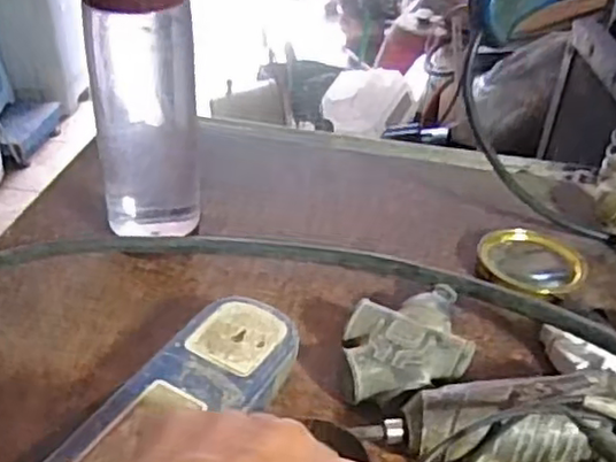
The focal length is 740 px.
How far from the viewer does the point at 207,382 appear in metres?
0.38

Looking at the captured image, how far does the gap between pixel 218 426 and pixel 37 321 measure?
24.6 centimetres

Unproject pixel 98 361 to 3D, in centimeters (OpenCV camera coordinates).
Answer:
(-12.6, 7.8, 42.2)

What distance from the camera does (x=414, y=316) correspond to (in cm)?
42.6

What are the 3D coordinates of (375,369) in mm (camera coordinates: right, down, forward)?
(34, 75, 394)

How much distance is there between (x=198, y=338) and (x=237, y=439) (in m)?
0.17

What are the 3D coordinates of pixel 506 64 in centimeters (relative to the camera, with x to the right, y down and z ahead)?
(45.0, -38.1, 182.8)

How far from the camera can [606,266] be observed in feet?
1.75

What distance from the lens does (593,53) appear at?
3.392 ft

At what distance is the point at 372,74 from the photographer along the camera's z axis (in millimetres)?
2022

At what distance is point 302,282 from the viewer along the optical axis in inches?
19.47

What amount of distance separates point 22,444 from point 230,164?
0.972 ft

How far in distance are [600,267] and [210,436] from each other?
1.233ft

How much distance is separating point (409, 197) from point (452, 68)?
151.8 cm

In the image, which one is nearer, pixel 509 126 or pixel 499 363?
pixel 499 363

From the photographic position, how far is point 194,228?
1.695ft

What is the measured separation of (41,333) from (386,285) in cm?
22.3

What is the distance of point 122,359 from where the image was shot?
425mm

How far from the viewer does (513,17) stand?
177.6cm
